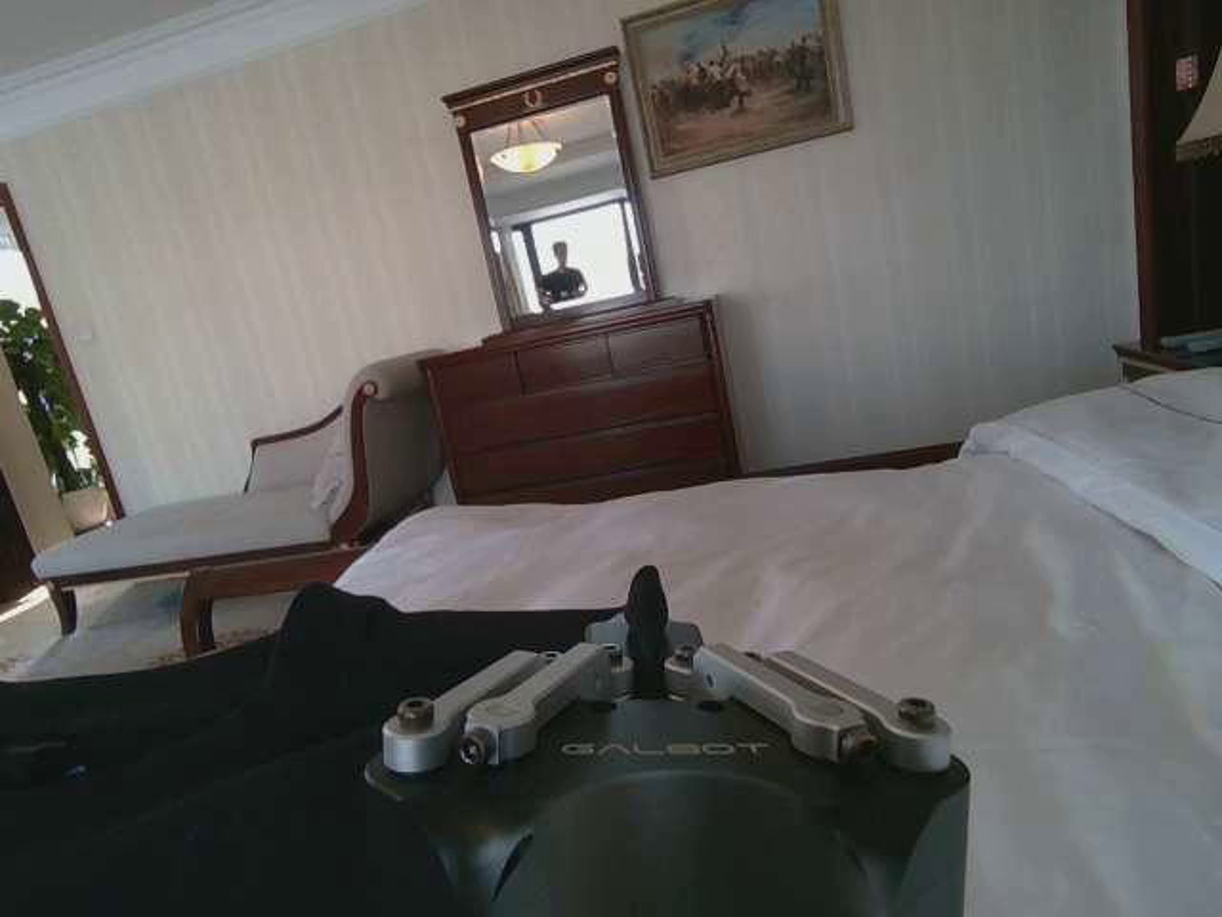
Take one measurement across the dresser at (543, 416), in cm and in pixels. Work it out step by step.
Physical span ≈ 113.3 cm
Edges: (442, 434), (726, 385)
Span in the image = sqrt((726 - 442)^2 + (434 - 385)^2) = 288 px
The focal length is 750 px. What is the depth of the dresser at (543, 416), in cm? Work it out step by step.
Depth = focal length * physical span / span in the image = 750 * 113.3 / 288 = 295.1 cm
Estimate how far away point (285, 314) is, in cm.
352.2
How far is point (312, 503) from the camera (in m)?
3.038
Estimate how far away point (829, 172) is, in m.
2.915
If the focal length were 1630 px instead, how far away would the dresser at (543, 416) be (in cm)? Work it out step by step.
Depth = focal length * physical span / span in the image = 1630 * 113.3 / 288 = 641.2 cm
